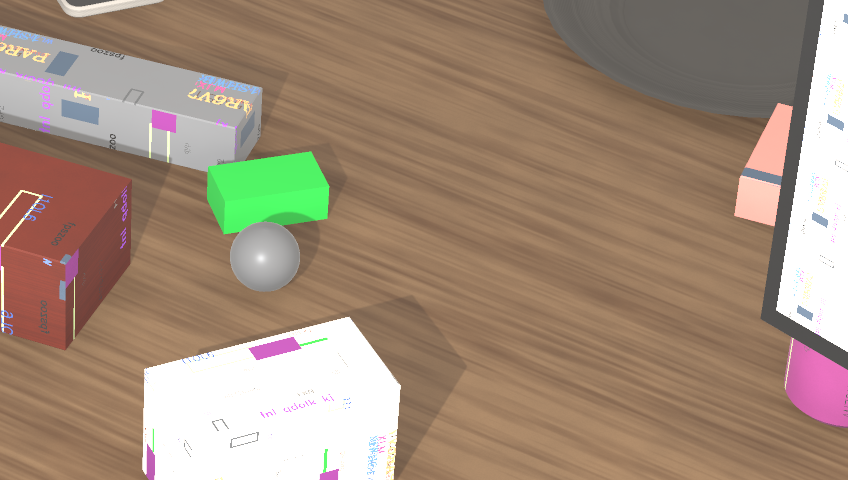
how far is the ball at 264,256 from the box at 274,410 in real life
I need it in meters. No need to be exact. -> Taking depth into account, the box at 274,410 and the ball at 264,256 are 0.2 m apart.
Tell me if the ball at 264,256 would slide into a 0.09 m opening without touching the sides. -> yes
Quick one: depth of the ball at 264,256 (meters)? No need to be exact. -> Along the camera's viewing axis, the ball at 264,256 is 2.0 m out.
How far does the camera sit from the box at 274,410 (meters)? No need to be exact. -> Seen from the camera, the box at 274,410 lies at a depth of 1.8 m.
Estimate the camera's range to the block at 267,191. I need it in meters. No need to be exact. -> The distance from the camera to the block at 267,191 is 2.1 m.
